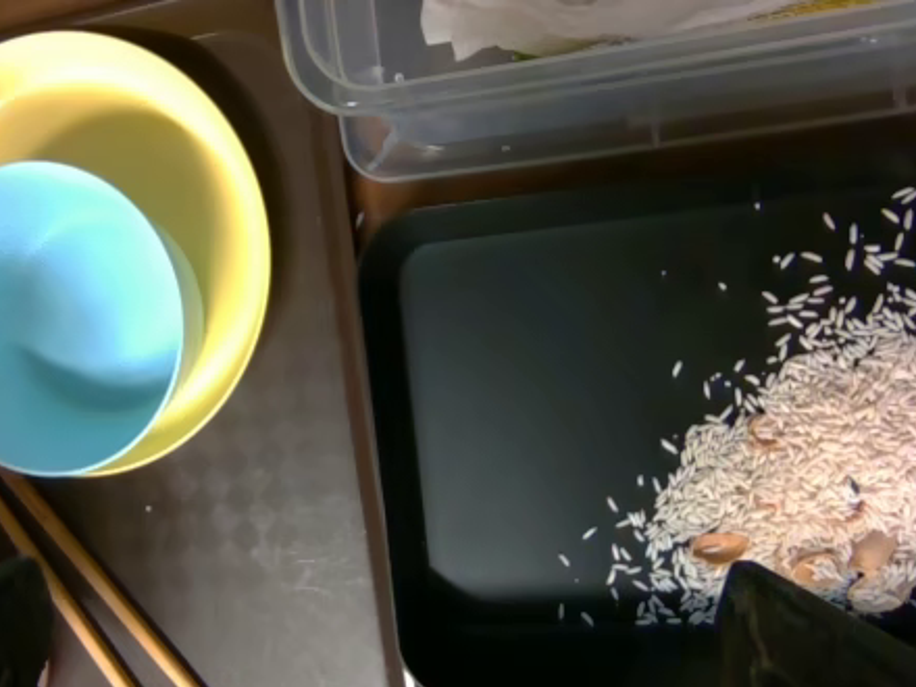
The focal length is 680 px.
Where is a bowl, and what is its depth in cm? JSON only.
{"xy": [40, 290], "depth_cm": 30.4}
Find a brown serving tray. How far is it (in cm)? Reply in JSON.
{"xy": [230, 529], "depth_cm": 30.6}
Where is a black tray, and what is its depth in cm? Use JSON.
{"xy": [540, 298], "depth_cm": 27.1}
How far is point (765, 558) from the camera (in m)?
0.266
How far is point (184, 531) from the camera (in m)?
0.310
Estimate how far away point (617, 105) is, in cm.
25.0
